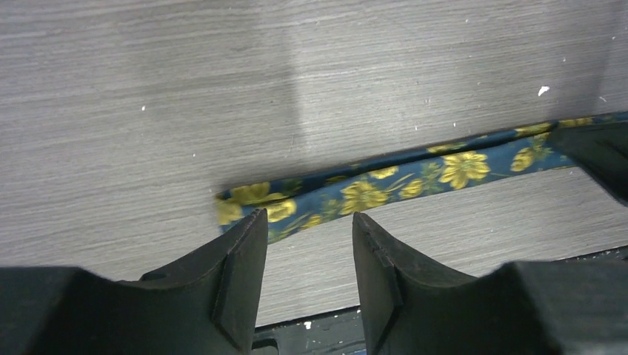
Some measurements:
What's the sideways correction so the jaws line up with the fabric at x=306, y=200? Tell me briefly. Roughly 3 mm to the left.
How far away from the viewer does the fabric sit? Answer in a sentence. I'd estimate 247 mm.
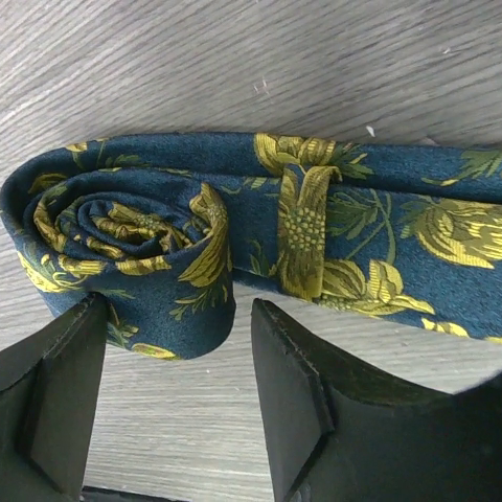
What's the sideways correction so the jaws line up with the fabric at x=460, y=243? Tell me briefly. Roughly 72 mm to the right.
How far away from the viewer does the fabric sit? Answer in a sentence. I'd estimate 113 mm.
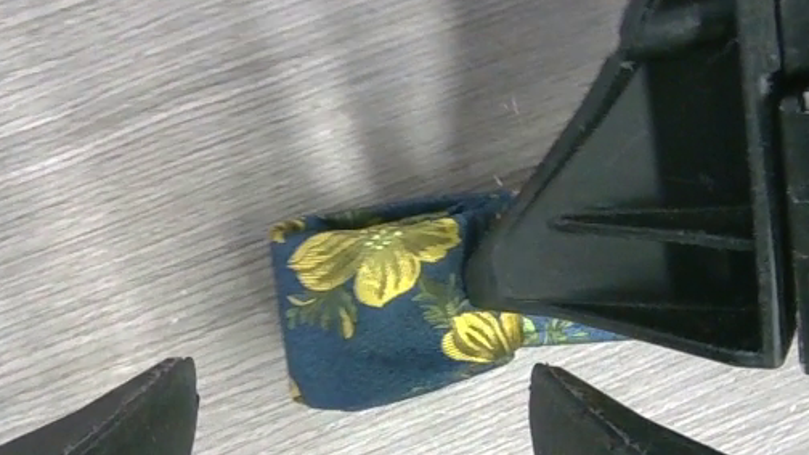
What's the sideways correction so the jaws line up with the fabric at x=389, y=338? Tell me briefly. Roughly 7 mm to the right.
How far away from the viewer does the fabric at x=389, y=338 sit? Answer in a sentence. I'd estimate 176 mm.
